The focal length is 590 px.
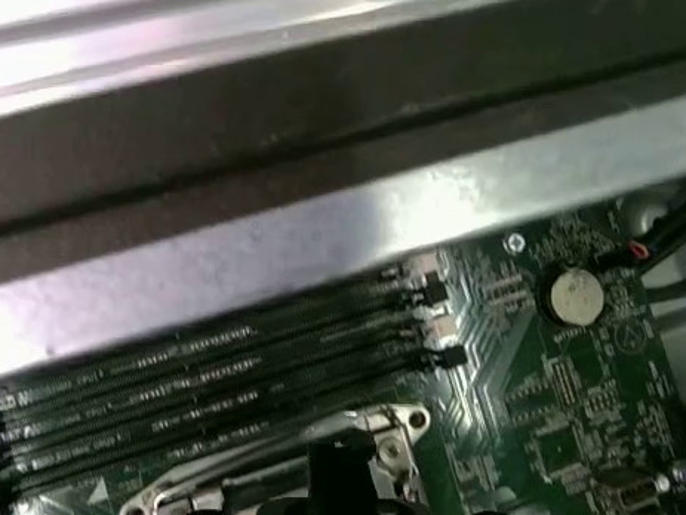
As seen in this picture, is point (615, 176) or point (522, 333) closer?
point (615, 176)

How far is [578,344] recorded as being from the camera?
21.6cm

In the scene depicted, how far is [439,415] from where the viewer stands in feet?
0.666

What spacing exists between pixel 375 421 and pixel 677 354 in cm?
13.0

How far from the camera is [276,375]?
0.629ft

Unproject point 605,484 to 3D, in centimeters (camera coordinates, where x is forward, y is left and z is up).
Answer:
(20.8, -8.9, -7.8)

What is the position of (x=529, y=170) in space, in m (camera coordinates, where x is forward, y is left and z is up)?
(0.051, -0.016, 0.007)

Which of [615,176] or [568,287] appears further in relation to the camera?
[568,287]

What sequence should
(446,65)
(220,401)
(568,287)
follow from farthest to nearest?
(568,287) > (220,401) > (446,65)

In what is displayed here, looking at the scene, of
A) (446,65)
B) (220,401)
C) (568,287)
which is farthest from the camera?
(568,287)

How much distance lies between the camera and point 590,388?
0.215 metres

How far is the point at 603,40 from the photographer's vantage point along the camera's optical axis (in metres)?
0.051

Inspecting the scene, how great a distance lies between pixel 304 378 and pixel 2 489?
0.316 ft

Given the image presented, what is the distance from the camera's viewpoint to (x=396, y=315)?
0.651ft

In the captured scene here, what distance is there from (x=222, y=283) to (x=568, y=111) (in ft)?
0.108

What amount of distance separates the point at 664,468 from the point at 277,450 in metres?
0.139

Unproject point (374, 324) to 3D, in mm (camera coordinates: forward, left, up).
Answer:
(198, -10, -22)

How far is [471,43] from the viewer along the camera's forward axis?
4.8 centimetres

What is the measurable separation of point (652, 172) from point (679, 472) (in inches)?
8.10

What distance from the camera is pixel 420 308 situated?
19.4 centimetres

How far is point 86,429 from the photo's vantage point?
17.9 cm

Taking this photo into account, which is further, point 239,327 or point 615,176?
point 239,327

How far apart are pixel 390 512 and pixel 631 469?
13.8cm
